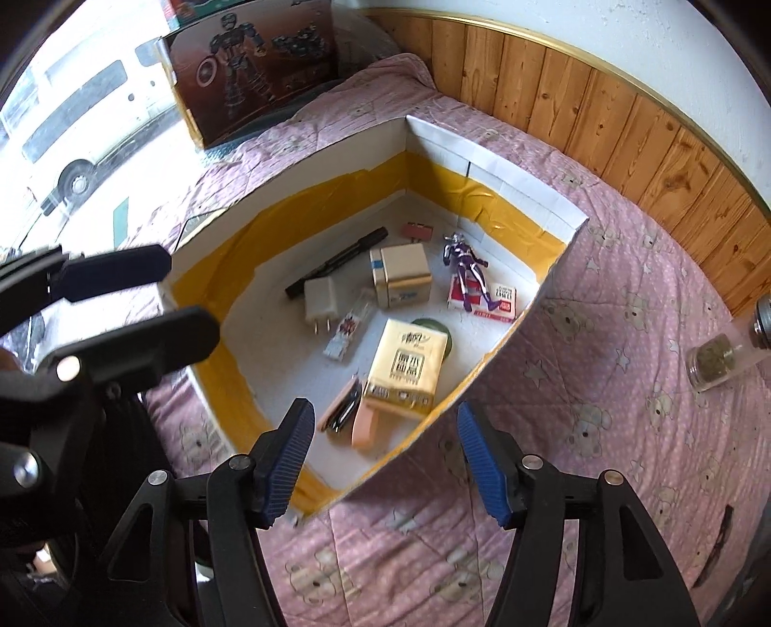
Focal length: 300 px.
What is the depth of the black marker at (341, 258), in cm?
33.3
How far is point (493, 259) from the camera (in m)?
0.315
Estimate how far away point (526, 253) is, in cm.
27.1
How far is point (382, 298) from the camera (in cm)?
27.7
